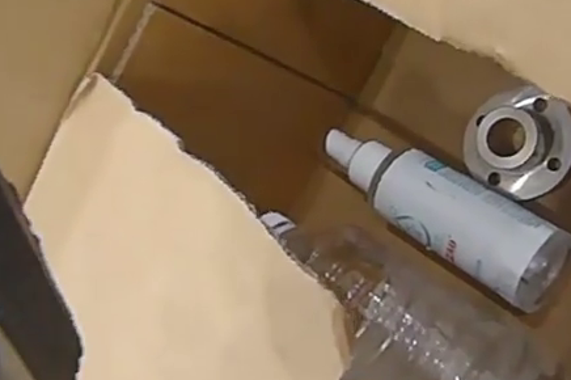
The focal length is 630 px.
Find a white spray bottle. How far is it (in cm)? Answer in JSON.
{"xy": [447, 215], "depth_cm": 28.8}
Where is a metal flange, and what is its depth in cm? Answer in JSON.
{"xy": [517, 138], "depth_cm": 30.9}
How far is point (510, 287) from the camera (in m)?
0.269
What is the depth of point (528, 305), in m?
0.279
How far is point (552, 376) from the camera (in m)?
0.271
